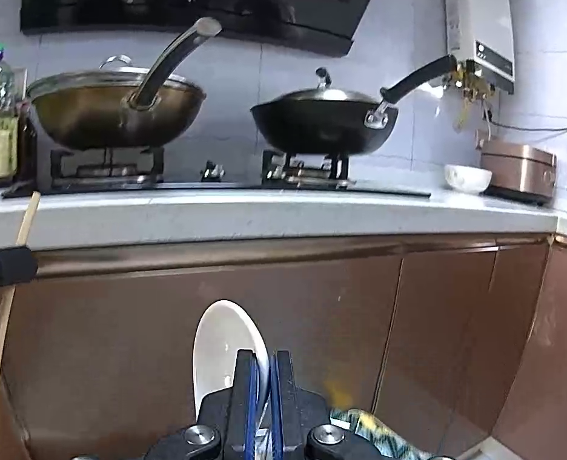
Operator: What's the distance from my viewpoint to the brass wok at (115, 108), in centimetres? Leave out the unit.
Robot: 49.6
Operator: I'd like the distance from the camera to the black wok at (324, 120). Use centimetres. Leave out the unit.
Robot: 68.0
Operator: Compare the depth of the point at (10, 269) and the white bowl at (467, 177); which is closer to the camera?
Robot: point at (10, 269)
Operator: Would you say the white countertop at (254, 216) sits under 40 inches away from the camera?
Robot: Yes
